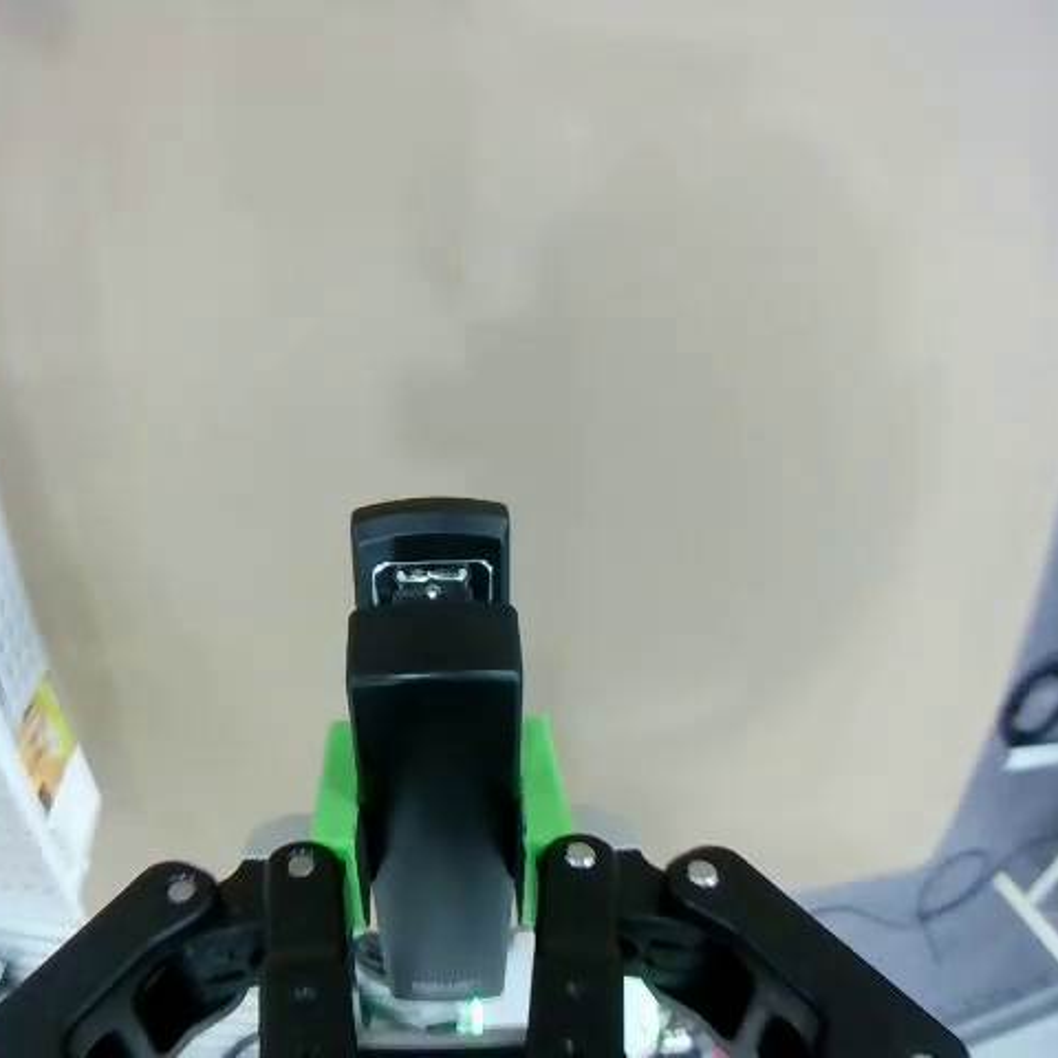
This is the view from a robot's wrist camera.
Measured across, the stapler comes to 2.4 centimetres.
